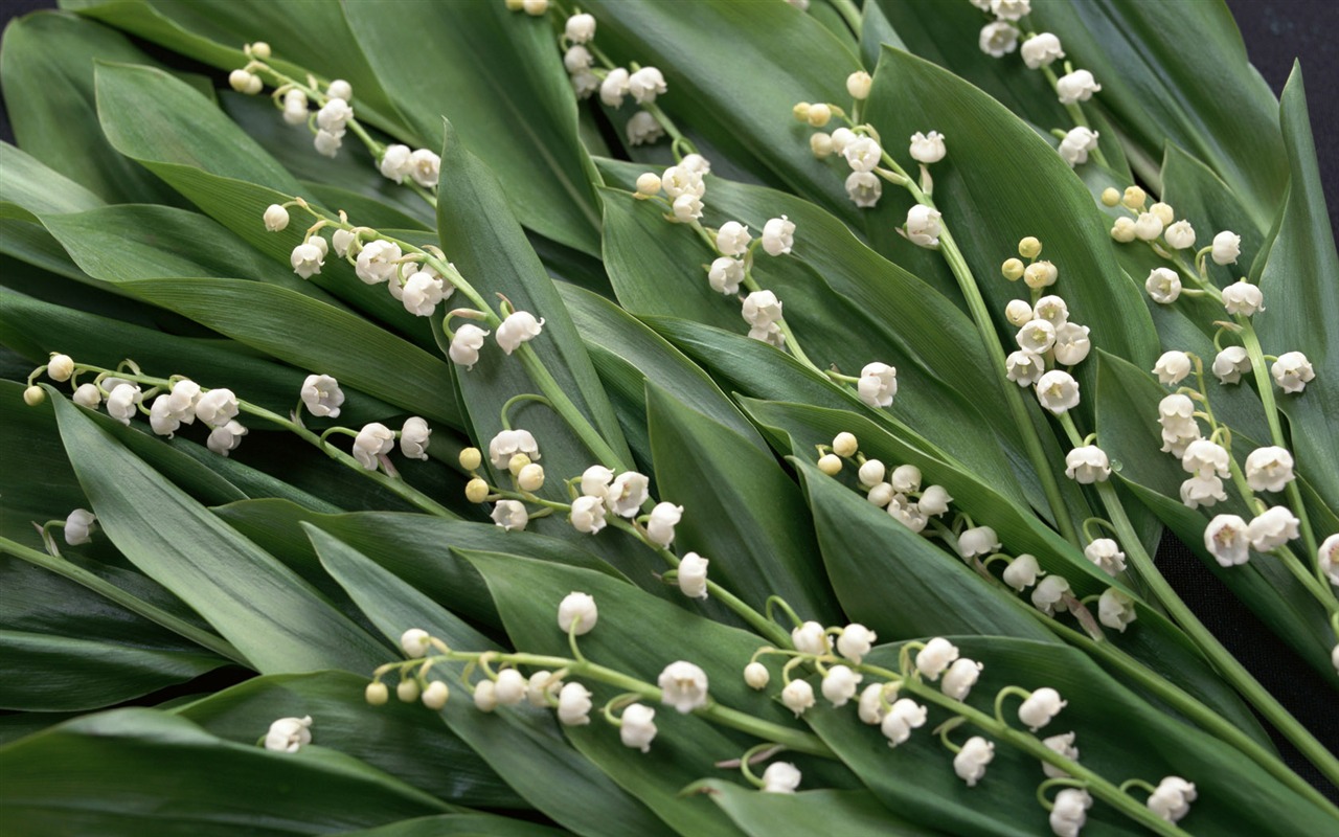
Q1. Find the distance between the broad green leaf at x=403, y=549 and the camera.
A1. 33.5 cm

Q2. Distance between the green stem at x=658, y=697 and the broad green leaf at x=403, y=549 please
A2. 6.1 cm

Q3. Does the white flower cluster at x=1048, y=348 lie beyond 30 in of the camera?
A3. no

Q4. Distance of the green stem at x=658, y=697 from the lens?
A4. 30.7 cm

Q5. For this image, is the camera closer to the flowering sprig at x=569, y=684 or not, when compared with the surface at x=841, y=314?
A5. yes

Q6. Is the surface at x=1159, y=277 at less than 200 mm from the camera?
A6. no

